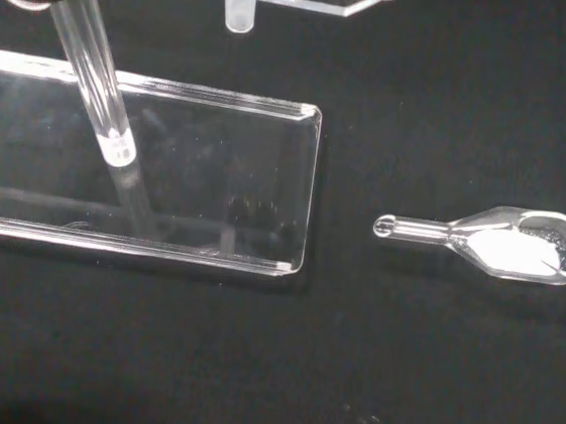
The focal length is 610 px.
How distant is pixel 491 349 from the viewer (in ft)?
0.98

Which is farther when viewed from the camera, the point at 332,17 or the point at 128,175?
the point at 332,17

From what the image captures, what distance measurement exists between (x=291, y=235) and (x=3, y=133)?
154 mm

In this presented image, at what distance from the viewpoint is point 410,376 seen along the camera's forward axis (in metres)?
0.29

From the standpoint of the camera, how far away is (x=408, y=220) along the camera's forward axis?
31.4cm

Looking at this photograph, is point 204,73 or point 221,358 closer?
point 221,358

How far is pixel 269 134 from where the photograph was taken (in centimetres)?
33.0

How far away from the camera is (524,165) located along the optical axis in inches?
13.39

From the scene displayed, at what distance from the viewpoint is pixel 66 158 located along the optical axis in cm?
31.2

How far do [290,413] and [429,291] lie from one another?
9.1cm

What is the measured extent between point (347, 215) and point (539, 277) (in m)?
0.10

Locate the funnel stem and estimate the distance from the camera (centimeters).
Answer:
(237, 9), 20.0 centimeters

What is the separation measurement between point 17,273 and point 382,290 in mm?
174

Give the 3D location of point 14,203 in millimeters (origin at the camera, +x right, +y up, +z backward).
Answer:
(-130, 4, -301)

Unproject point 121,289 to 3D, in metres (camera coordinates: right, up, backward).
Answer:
(-0.076, -0.037, -0.292)

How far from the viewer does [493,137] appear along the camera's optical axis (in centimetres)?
34.5

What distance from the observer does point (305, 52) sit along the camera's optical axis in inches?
13.92

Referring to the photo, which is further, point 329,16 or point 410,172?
point 329,16
